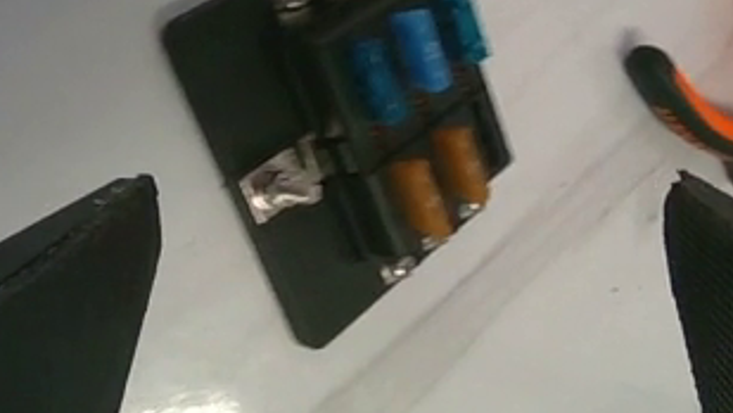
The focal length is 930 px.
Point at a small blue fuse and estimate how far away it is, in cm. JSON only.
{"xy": [423, 60], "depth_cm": 20.8}
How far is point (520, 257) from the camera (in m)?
0.276
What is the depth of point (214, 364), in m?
0.205
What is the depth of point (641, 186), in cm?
31.9
